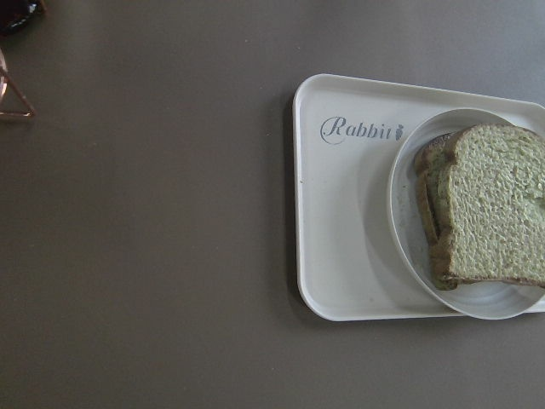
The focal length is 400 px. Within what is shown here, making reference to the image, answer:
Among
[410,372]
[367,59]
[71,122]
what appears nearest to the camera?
[71,122]

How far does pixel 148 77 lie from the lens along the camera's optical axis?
33.0 cm

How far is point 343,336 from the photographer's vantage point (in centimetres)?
33.9

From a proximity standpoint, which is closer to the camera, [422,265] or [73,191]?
[73,191]

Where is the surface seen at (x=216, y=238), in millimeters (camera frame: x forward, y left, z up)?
(324, 46, -26)

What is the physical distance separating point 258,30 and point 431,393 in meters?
0.364

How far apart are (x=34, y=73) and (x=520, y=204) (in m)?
0.432

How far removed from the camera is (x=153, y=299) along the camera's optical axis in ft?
0.995

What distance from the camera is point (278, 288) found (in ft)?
1.084

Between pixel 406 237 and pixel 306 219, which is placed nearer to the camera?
pixel 306 219

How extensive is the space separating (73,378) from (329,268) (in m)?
0.213

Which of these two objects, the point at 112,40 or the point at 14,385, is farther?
the point at 112,40

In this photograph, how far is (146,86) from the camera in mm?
329

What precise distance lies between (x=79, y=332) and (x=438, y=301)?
305 mm

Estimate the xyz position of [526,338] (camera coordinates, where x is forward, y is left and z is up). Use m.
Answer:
(0.390, -0.251, -0.131)

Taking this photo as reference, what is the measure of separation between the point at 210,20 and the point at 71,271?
241 mm

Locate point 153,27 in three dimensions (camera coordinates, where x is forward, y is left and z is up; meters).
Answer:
(0.339, 0.102, 0.153)

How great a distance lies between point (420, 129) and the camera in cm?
38.2

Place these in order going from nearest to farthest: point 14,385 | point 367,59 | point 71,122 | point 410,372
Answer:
point 14,385, point 71,122, point 410,372, point 367,59

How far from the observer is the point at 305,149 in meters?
0.357

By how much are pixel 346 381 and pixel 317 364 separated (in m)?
0.030

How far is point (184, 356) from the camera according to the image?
30.2 cm

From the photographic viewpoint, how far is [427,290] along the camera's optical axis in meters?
0.366
